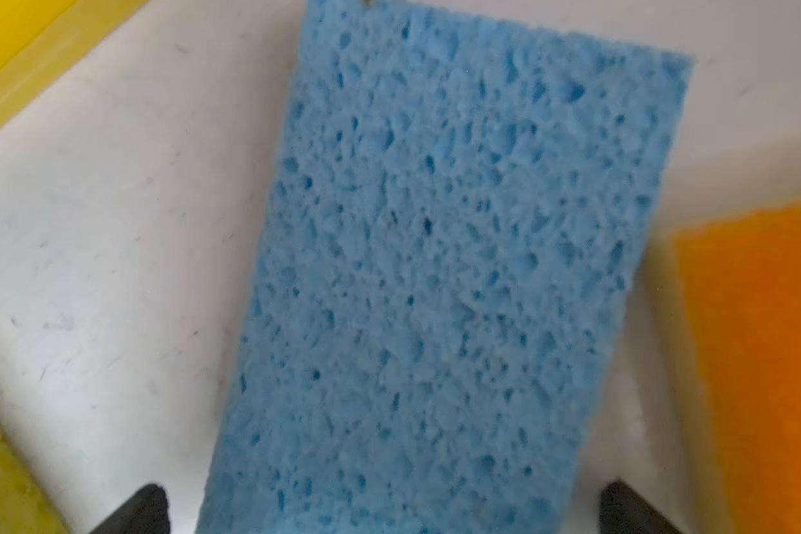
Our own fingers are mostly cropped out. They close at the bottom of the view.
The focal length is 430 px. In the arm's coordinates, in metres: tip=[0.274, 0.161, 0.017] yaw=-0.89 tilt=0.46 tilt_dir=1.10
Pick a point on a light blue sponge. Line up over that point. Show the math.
Light blue sponge: at (436, 291)
Where the gripper would land: (386, 506)
Error right in the picture ~ 0.011 m
Error up in the picture ~ 0.045 m
Picture right, in the arm's axes = (cos(yaw), sin(yaw)) = (cos(-0.89), sin(-0.89)) = (0.629, -0.777)
Picture up, in the arm's axes = (-sin(yaw), cos(yaw)) = (0.777, 0.629)
Move = error right * picture right + error up * picture up = 0.011 * (0.629, -0.777) + 0.045 * (0.777, 0.629) = (0.042, 0.020) m
New position = tip + move = (0.274, 0.161) + (0.042, 0.020) = (0.316, 0.181) m
Distance to move = sqrt(0.042**2 + 0.020**2) = 0.047 m
Lined up before the move (within 0.02 m)? 0.047 >= 0.02, so no
